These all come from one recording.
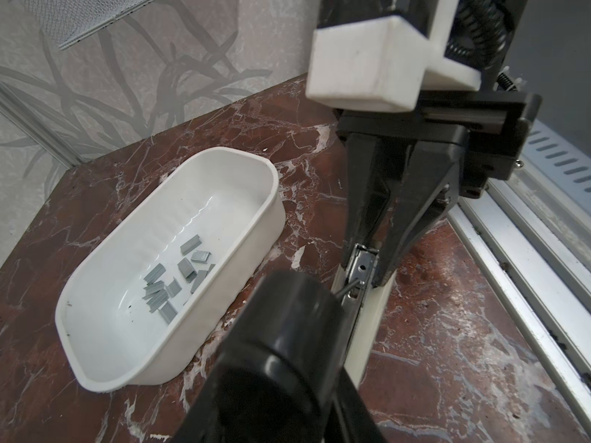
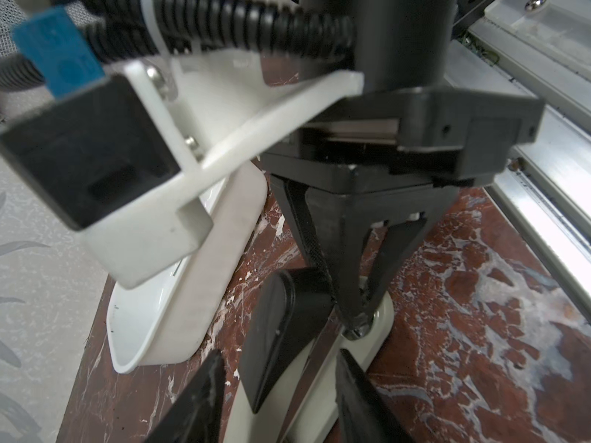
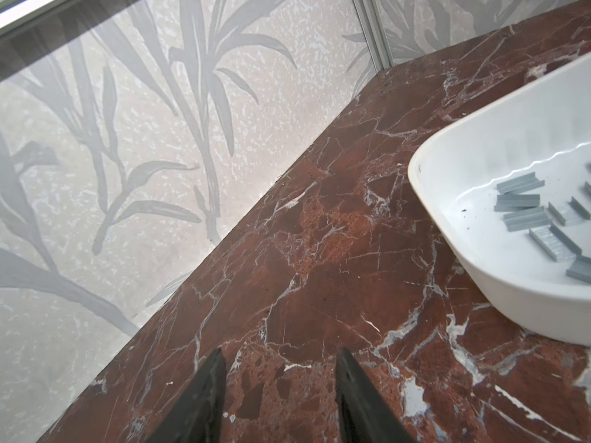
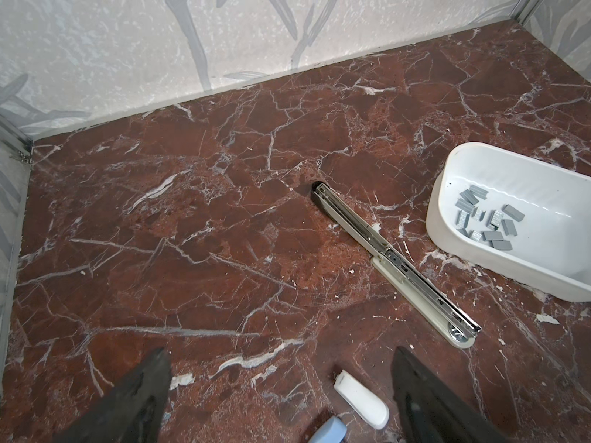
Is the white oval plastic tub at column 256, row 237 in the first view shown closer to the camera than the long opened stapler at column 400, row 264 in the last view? yep
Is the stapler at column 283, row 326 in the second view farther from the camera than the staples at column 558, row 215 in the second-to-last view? nope
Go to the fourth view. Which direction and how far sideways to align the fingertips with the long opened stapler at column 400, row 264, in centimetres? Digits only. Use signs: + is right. +16.8
